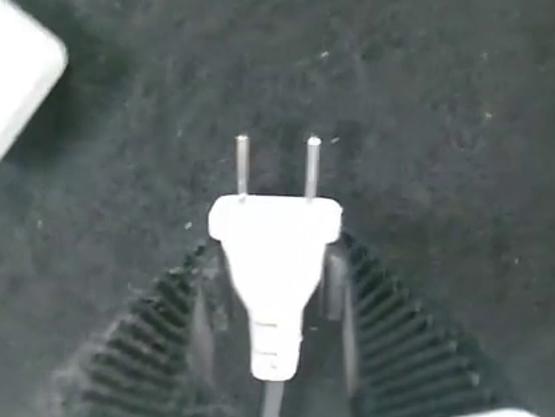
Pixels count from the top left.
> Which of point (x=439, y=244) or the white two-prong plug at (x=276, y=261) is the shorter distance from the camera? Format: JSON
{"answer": "white two-prong plug at (x=276, y=261)"}
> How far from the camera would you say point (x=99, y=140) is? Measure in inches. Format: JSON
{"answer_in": 4.9}
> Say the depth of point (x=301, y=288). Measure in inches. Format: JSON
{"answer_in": 4.7}
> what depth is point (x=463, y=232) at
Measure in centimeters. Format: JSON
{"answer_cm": 13.8}
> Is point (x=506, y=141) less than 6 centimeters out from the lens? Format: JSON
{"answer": false}
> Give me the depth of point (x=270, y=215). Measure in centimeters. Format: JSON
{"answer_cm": 12.0}
